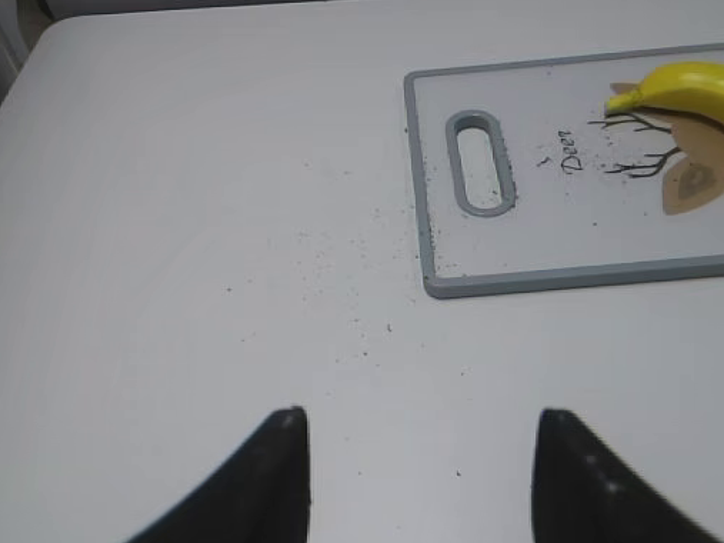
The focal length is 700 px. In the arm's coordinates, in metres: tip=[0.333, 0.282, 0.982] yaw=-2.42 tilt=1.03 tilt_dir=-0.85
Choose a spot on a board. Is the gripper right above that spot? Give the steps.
Board: at (440, 183)
Spot straight below the gripper: below the picture
Offset right in the picture ≈ 0.018 m
Offset up in the picture ≈ 0.297 m
Picture right, in the arm's axes = (cos(yaw), sin(yaw)) = (cos(-2.42), sin(-2.42)) = (-0.751, -0.661)
Picture up, in the arm's axes = (-sin(yaw), cos(yaw)) = (0.661, -0.751)
Move = offset right * picture right + offset up * picture up = 0.018 * (-0.751, -0.661) + 0.297 * (0.661, -0.751) = (0.183, -0.235) m
Target = tip + move = (0.333, 0.282) + (0.183, -0.235) = (0.516, 0.047) m
Distance to move = sqrt(0.183^2 + (-0.235)^2) = 0.298 m
Lined up (within 0.02 m)? 0.298 >= 0.02, so no
